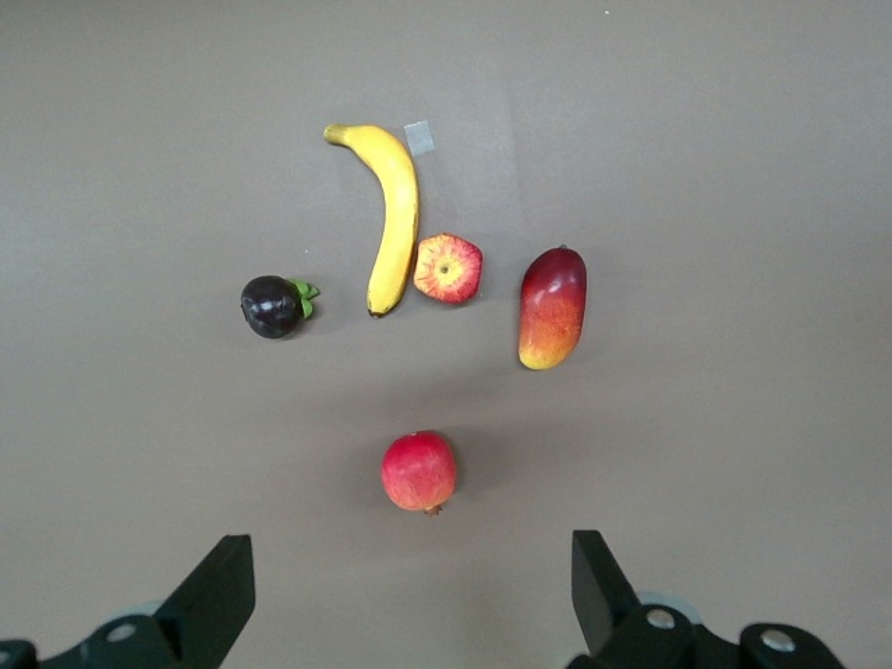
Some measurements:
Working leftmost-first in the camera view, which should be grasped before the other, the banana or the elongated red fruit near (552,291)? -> the banana
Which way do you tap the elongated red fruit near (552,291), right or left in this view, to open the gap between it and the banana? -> right
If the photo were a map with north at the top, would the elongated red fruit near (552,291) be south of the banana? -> yes
